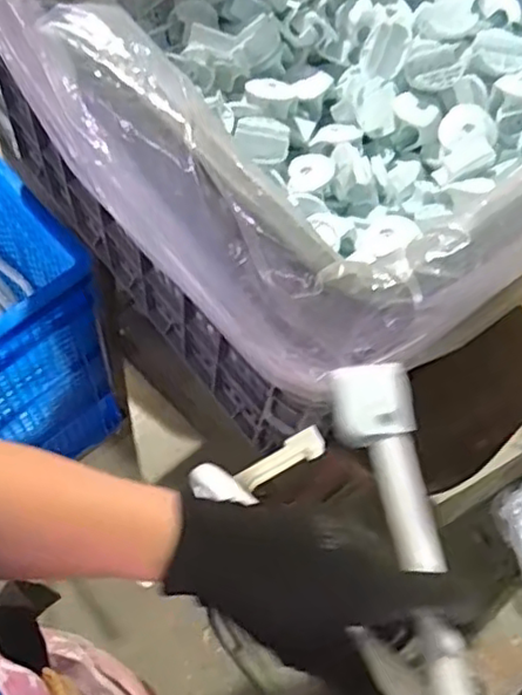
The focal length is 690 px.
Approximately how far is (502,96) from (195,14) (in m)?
0.280

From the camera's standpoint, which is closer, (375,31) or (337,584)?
(337,584)

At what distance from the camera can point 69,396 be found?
1159mm

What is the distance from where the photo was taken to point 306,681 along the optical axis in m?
1.256

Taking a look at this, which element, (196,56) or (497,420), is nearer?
(196,56)

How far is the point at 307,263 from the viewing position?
465 millimetres

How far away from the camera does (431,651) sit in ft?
1.105

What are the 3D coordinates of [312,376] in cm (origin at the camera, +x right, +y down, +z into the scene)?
(4.0, 2.7, 57.6)

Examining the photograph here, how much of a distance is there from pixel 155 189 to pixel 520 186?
26.2 centimetres

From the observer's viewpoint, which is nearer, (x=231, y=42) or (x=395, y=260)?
(x=395, y=260)

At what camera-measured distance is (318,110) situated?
66.1cm

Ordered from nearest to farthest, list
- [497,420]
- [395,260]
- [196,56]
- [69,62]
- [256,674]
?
[395,260] → [69,62] → [196,56] → [497,420] → [256,674]

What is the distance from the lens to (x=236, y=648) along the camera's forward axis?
1.311 metres

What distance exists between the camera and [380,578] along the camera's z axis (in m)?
0.331

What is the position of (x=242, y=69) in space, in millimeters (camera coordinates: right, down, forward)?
(-20, -241, 631)

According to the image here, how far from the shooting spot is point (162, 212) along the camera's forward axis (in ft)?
1.824

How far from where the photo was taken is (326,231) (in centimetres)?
55.4

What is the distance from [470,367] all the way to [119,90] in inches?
21.96

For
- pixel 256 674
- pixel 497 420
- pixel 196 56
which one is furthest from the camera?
pixel 256 674

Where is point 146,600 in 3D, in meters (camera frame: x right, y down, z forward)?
(-0.233, 0.512, 1.343)

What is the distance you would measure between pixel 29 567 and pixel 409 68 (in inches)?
20.87

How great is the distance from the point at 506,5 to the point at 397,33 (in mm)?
107

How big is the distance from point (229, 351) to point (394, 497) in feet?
1.190
